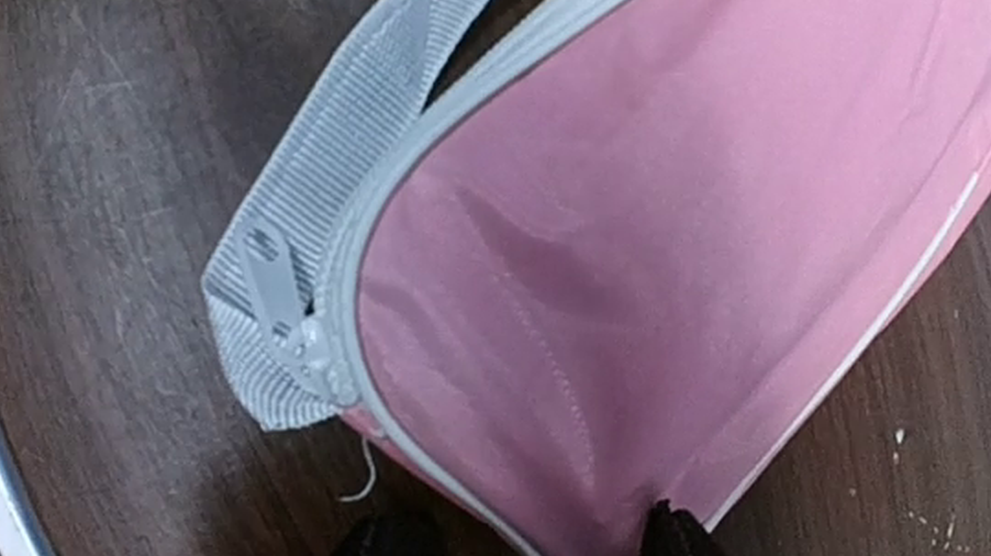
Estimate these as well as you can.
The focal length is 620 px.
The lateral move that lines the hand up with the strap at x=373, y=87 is 27mm to the left.
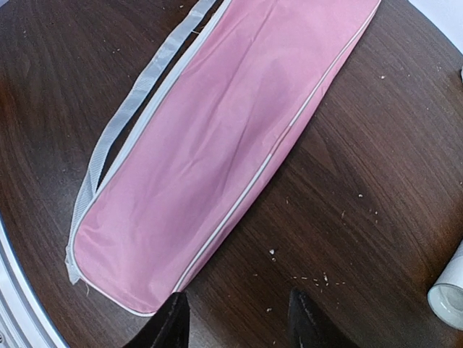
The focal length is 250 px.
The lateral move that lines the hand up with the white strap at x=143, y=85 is 86mm to the left.
